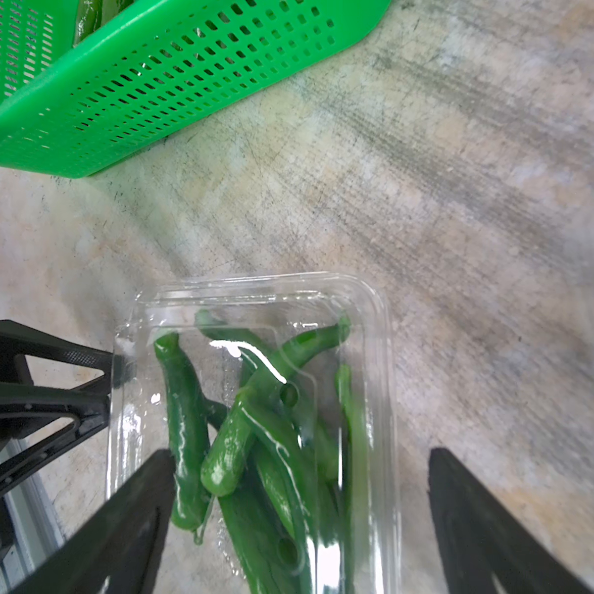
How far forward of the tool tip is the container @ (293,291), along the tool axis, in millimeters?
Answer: It's 113 millimeters.
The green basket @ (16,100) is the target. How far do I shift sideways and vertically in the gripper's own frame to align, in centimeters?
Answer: Shift 14.5 centimeters left and 9.1 centimeters up.
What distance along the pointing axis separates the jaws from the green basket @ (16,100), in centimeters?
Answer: The green basket @ (16,100) is 12.5 centimeters ahead.
